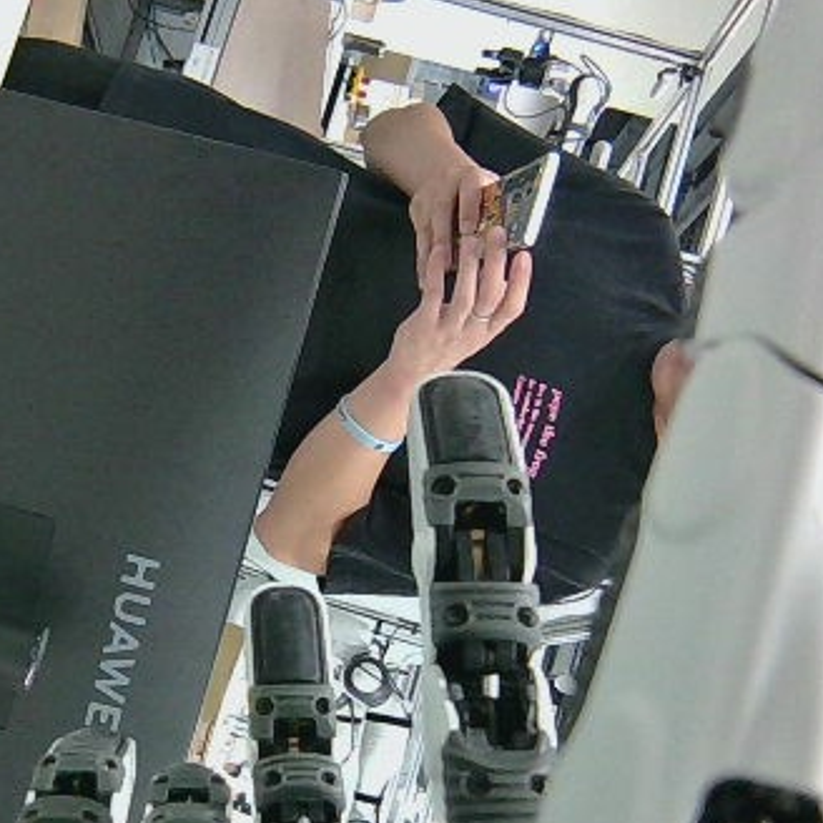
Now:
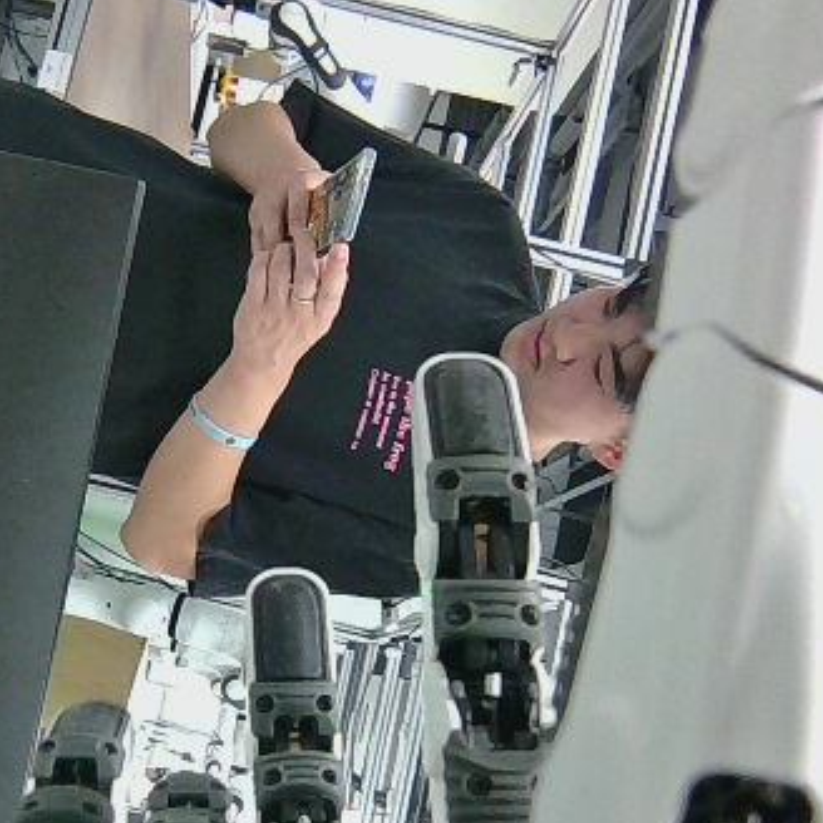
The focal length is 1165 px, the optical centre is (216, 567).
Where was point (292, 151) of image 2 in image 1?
[453, 153]
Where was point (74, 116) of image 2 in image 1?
[235, 109]
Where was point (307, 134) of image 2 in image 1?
[465, 136]
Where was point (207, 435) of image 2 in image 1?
[351, 437]
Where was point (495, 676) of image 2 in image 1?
on the gripper
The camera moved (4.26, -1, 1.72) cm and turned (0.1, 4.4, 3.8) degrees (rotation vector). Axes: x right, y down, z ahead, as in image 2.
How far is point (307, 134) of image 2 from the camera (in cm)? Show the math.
In image 1: (465, 136)
Lens distortion: small
Corrected for the turn = (465, 136) rotated by (-0.1, -4.4, -3.8) degrees = (344, 131)
Disparity in x = 344 - 307 = 37 px
Pixels from centre = 344 - 216 = 128 px
Depth = (focal length × move right - pixels from centre × move ahead) / disparity = (1165 × 4.26 - 128 × 1.72) / 37 = (4962.9 - 220.16) / 37 = 4742.74 / 37 = 128.2 cm
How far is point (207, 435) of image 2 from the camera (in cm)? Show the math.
In image 1: (351, 437)
Lens distortion: small
Corrected for the turn = (351, 437) rotated by (-0.1, -4.4, -3.8) degrees = (252, 434)
Disparity in x = 252 - 207 = 45 px
Pixels from centre = 252 - 216 = 36 px
Depth = (focal length × move right - pixels from centre × move ahead) / disparity = (1165 × 4.26 - 36 × 1.72) / 45 = (4962.9 - 61.92) / 45 = 4900.98 / 45 = 108.9 cm
